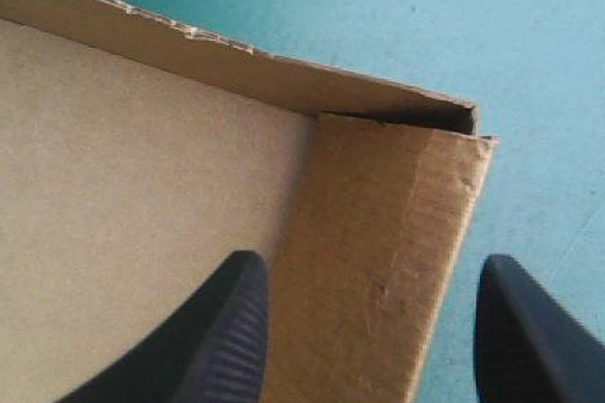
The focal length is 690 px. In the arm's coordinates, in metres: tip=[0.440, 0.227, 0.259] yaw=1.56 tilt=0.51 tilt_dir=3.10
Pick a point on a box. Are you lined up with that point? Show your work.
Box: pixel (108, 145)
Spot straight below the gripper: (362, 268)
Error right in the picture ~ -0.104 m
Error up in the picture ~ 0.044 m
Picture right, in the arm's axes = (cos(yaw), sin(yaw)) = (cos(1.56), sin(1.56)) = (0.011, 1.000)
Picture up, in the arm's axes = (-sin(yaw), cos(yaw)) = (-1.000, 0.011)
Move = error right * picture right + error up * picture up = -0.104 * (0.011, 1.000) + 0.044 * (-1.000, 0.011) = (-0.045, -0.104) m
New position = tip + move = (0.440, 0.227) + (-0.045, -0.104) = (0.395, 0.123) m
Length of the move = sqrt((-0.045)**2 + (-0.104)**2) = 0.113 m
Lined up (within 0.02 m)? 0.113 >= 0.02, so no
